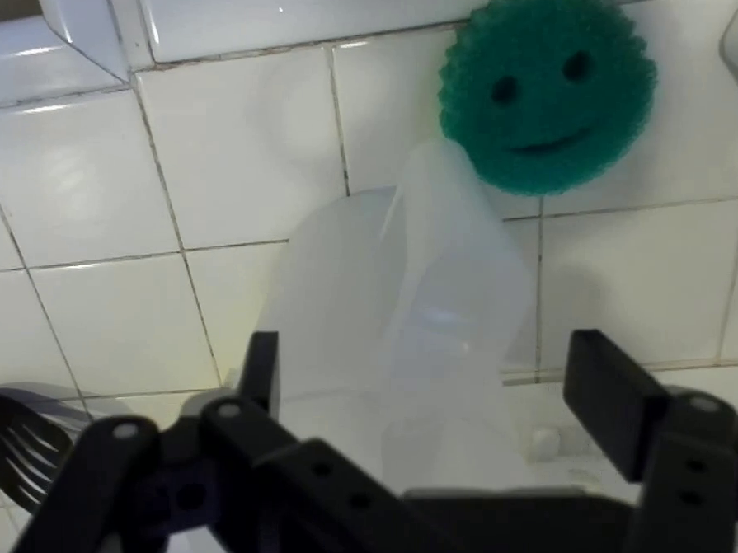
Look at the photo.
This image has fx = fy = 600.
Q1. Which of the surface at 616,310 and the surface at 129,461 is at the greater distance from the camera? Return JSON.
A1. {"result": "surface at 616,310"}

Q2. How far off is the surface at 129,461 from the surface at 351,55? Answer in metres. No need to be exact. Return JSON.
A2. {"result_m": 0.27}

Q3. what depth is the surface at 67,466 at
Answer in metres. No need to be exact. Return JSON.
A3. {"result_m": 0.10}

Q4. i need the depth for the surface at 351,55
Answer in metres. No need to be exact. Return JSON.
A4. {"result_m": 0.32}

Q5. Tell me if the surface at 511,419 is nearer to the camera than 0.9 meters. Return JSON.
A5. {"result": true}

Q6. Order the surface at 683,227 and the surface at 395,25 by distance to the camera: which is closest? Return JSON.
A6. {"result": "surface at 395,25"}

